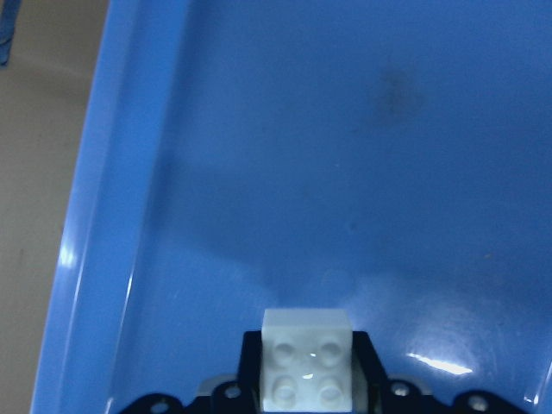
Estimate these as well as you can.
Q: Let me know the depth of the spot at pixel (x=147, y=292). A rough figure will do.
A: 205 mm.
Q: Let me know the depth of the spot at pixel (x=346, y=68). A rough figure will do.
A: 188 mm.
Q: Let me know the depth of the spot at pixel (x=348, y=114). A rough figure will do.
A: 189 mm.
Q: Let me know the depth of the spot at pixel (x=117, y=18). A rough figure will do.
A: 177 mm.
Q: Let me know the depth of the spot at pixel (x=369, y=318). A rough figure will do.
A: 194 mm.
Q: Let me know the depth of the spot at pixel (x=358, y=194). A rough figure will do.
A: 190 mm.
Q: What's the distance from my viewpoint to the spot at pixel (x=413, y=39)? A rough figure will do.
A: 184 mm.
